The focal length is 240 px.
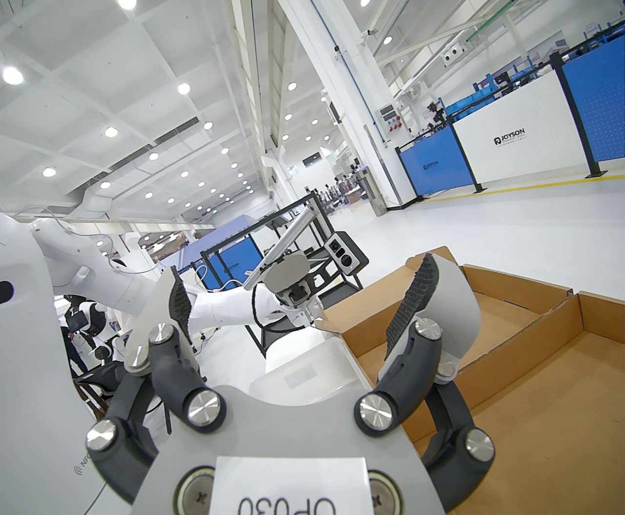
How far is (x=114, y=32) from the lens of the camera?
95.12 inches

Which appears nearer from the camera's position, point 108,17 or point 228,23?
point 108,17

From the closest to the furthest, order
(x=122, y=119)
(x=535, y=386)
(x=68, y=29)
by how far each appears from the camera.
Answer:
(x=535, y=386), (x=68, y=29), (x=122, y=119)

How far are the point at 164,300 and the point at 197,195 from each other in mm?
6743

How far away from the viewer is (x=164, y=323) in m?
0.089

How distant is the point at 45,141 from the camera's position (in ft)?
9.716

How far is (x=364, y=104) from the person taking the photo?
3.306m

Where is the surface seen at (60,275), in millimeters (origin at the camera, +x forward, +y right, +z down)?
(396, -415, 35)

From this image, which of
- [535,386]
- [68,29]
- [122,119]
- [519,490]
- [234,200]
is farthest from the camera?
[234,200]

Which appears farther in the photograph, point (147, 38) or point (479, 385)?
point (147, 38)

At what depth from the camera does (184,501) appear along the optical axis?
45 mm

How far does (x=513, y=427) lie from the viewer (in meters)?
0.258

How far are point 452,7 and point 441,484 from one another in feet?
21.739

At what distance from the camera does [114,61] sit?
269.9cm

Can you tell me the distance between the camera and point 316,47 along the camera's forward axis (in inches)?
121.05

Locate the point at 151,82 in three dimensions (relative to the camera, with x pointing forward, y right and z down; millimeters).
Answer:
(3276, -2153, -2489)

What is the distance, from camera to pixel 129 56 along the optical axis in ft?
9.050

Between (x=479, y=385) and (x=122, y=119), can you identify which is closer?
(x=479, y=385)

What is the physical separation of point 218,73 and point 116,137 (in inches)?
77.53

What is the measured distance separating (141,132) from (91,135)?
766 millimetres

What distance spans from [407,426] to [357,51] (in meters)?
4.184

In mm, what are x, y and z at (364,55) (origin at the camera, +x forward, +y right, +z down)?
(3136, 893, -2779)

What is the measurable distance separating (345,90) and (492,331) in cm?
372.2
